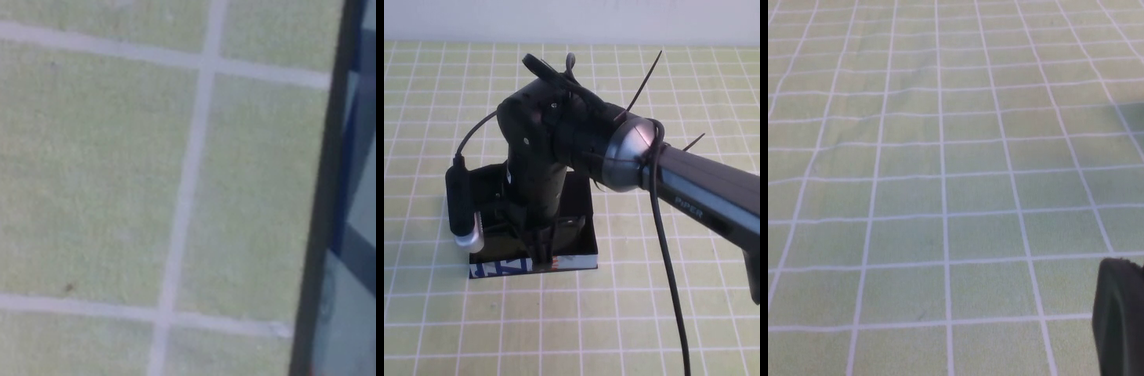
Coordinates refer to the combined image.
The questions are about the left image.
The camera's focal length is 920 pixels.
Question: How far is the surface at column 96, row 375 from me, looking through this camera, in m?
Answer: 0.170 m

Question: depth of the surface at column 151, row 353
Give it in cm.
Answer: 17.0 cm

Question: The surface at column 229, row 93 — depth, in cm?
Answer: 16.2 cm

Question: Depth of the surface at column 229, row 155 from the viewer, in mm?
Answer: 164 mm

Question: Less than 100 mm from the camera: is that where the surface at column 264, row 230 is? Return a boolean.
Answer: false

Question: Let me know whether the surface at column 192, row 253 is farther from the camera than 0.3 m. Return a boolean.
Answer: false

